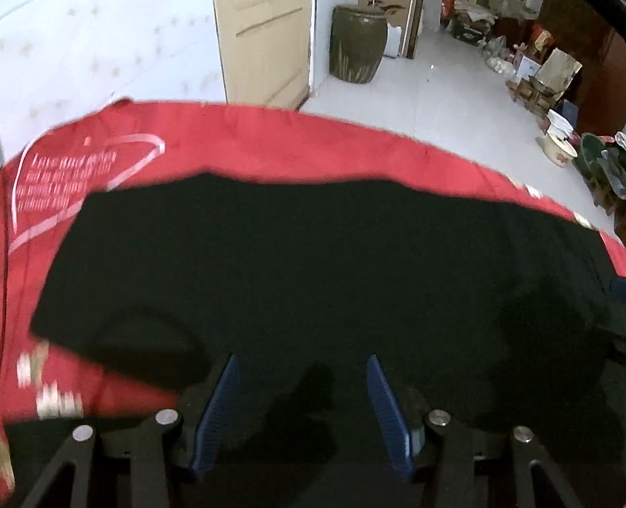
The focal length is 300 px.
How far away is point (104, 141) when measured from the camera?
0.996 feet

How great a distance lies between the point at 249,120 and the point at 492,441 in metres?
0.379

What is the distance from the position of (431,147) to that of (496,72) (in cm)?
335.0

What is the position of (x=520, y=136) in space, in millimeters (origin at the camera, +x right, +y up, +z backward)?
(1416, 837, -1571)

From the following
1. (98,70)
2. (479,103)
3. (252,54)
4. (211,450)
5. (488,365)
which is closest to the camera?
(211,450)

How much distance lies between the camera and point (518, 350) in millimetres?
169

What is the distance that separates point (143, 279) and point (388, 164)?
0.820 ft

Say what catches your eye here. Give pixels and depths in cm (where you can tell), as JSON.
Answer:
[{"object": "black cable", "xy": [6, 237]}, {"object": "red bedspread", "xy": [255, 140], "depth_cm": 31.5}, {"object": "dark jar", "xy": [357, 44], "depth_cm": 139.3}]

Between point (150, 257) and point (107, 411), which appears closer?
point (107, 411)

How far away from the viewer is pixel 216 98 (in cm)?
72.1

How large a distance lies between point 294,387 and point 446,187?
0.247 m

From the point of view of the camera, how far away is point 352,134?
0.327 m

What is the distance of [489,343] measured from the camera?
0.169 metres

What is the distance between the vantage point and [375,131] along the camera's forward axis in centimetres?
33.4

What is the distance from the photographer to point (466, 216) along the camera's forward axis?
240mm

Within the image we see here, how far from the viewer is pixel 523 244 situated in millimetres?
229

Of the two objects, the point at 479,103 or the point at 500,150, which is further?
the point at 479,103

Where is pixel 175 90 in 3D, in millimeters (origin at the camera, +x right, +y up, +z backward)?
(-298, 373, -545)
